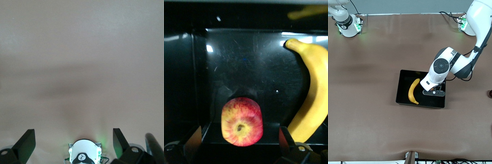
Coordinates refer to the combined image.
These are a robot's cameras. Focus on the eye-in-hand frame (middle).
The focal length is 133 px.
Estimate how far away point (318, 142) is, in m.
0.268
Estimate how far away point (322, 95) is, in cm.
20.3
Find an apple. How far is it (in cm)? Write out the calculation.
Position in the image: (242, 121)
Edge pixels: (221, 122), (262, 122)
Apparent span = 262 − 221 = 41 px
True span ≈ 6.0 cm
Distance = focal length × true span ÷ apparent span = 133 × 6.0 ÷ 41 = 19.5 cm
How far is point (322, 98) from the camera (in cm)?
20.3
